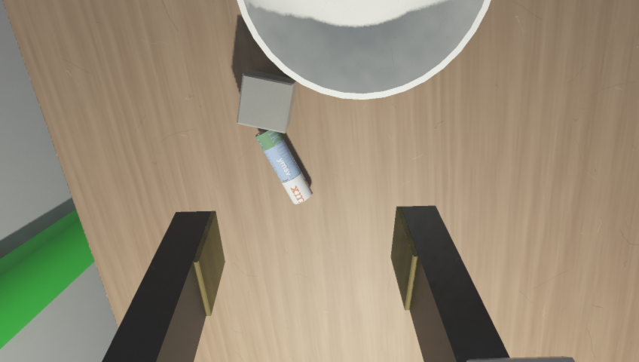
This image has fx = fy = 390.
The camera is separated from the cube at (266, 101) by 210 millimeters.
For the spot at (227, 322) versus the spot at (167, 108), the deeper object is the spot at (227, 322).
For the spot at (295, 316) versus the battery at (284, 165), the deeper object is the spot at (295, 316).
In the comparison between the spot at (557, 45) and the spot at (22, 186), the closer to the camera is the spot at (557, 45).
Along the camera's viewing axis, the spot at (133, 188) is 260 millimeters out.
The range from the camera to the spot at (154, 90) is 238 millimeters.
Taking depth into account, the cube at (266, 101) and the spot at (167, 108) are 73 millimeters apart.
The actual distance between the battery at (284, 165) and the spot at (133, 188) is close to 107 millimeters.
